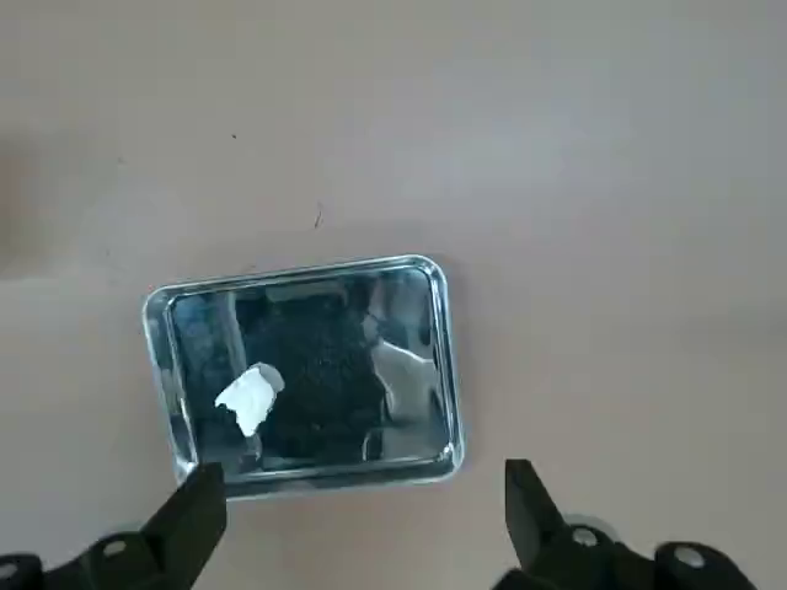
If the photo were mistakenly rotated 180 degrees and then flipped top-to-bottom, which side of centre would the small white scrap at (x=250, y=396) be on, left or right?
right
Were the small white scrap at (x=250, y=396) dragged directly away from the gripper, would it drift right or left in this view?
left
